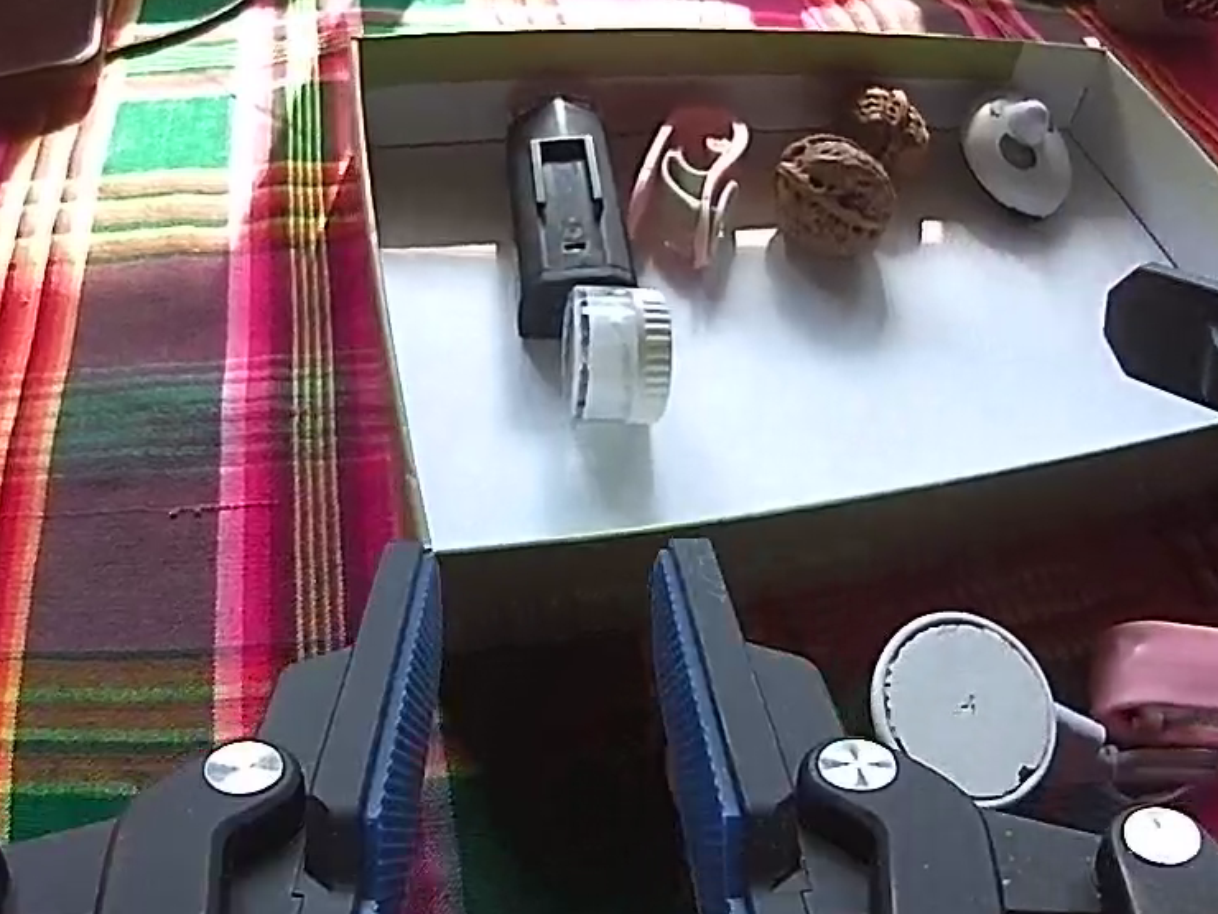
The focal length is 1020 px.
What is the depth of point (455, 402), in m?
0.211
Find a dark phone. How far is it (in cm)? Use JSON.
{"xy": [7, 4], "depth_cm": 29.3}
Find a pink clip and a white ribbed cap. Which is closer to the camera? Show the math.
Pink clip: pixel (688, 181), depth ≈ 25.2 cm
White ribbed cap: pixel (618, 356), depth ≈ 19.3 cm
Depths: 19.3 < 25.2
Closer: white ribbed cap
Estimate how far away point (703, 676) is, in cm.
9.2
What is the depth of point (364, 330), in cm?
22.5
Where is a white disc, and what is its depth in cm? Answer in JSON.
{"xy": [965, 704], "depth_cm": 14.0}
